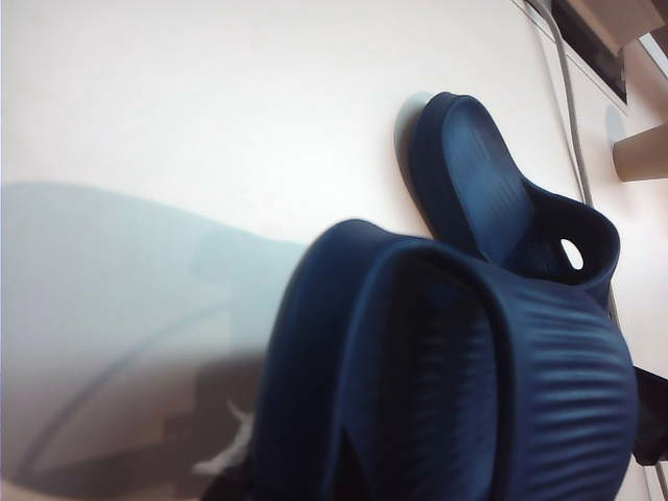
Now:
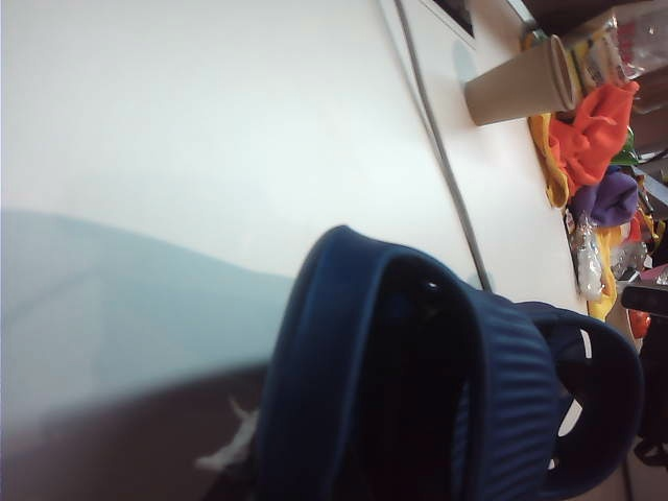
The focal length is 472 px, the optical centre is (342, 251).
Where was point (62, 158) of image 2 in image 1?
[354, 153]
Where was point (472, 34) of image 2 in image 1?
[625, 101]
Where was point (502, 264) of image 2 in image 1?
[633, 311]
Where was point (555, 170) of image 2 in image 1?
out of view
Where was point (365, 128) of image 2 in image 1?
[526, 166]
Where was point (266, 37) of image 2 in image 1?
[466, 90]
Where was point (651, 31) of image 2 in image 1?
out of view
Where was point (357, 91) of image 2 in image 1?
[523, 136]
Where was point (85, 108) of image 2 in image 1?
[367, 125]
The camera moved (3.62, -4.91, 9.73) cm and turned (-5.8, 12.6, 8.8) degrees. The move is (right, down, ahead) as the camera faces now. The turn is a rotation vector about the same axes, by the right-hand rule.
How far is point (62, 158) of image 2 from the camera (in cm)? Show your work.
Same point in image 1: (354, 153)
Lens distortion: small
Without the rotation = (354, 153) rotated by (5.8, -12.6, -8.8) degrees = (228, 107)
Shift in x = 228 - 62 = 166 px
Pixels from centre = 228 - 342 = -114 px
Depth = (focal length · move right - pixels from centre · move ahead) / shift = (472 · 3.62 - (-114) · 9.73) / 166 = (1708.64 - (-1109.22)) / 166 = 2817.86 / 166 = 17.0 cm
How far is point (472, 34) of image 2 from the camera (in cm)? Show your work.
Same point in image 1: (625, 101)
Lens distortion: small
Without the rotation = (625, 101) rotated by (5.8, -12.6, -8.8) degrees = (480, 31)
Shift in x = 480 - 472 = 8 px, too small to triangulate
Depth by eye ≈ 59.0 cm
